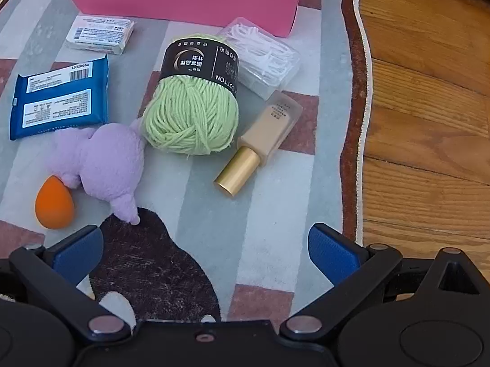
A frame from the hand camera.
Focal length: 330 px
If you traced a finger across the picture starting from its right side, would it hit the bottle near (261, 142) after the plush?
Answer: No.
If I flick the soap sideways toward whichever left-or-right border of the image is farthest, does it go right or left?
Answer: Right.
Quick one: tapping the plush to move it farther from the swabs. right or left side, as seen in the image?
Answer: Right.
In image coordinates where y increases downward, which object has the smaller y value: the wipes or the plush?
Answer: The wipes.
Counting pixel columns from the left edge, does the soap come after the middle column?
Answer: No.
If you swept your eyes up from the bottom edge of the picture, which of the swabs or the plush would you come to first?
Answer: The plush.
